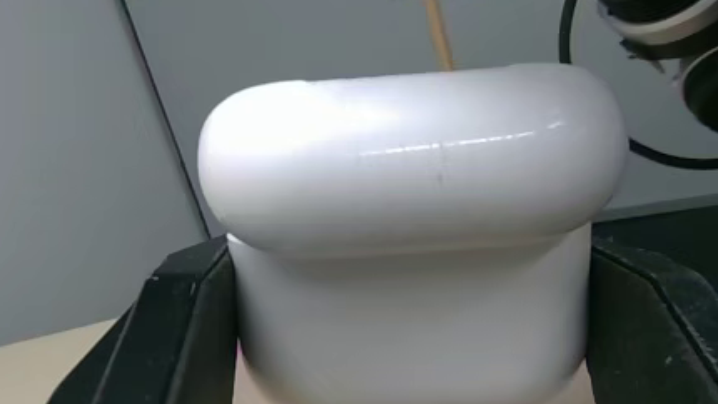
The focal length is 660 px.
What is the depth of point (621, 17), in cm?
26.6
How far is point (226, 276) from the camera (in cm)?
8.8
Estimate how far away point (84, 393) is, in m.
0.064
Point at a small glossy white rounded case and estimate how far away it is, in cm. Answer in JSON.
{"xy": [406, 216], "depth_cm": 7.4}
